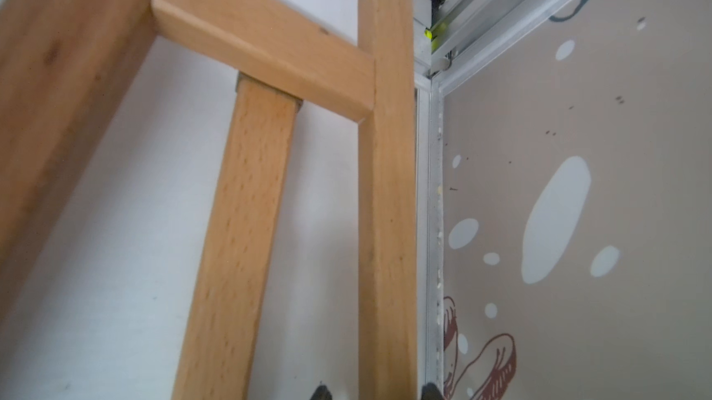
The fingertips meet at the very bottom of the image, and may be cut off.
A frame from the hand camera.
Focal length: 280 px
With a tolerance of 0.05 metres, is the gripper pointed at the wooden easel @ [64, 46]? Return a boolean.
false
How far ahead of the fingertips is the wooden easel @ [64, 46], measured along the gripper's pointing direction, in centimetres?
0.6
